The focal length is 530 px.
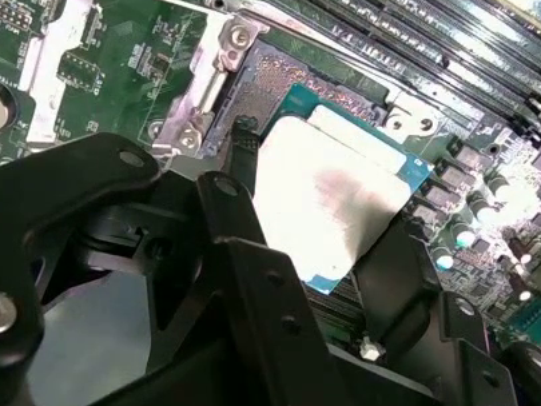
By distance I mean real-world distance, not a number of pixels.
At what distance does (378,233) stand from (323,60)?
8.3 centimetres

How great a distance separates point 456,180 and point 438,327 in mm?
126

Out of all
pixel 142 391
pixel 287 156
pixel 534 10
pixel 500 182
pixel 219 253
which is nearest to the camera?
pixel 142 391

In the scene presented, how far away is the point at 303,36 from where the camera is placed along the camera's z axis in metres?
0.204

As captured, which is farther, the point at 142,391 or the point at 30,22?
the point at 30,22

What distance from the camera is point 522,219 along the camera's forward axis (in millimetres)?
238

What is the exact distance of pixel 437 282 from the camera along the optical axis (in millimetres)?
125

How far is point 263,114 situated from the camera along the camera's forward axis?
214mm

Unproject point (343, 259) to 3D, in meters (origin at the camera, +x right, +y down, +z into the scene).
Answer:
(0.022, 0.017, 0.158)

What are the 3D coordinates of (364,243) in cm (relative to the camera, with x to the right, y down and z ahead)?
(2.7, 1.2, 15.4)

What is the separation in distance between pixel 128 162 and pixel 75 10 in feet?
0.247

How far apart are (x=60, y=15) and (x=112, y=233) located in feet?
0.279

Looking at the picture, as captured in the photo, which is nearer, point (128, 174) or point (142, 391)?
point (142, 391)

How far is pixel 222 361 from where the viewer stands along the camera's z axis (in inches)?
2.97

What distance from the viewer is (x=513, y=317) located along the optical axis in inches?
10.39

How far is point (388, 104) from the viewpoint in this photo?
0.698 feet

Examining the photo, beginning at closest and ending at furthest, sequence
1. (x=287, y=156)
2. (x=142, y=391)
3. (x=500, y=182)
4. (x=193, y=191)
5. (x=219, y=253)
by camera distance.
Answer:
(x=142, y=391) < (x=219, y=253) < (x=193, y=191) < (x=287, y=156) < (x=500, y=182)

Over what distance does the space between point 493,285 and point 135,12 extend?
7.93 inches

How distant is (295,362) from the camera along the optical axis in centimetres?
7.0

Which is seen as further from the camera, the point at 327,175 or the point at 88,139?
the point at 327,175

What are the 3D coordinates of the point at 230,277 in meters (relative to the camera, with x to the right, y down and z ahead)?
(-0.006, 0.012, 0.083)

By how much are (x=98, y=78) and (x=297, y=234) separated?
0.113 meters

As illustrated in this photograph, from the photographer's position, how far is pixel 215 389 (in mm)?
70
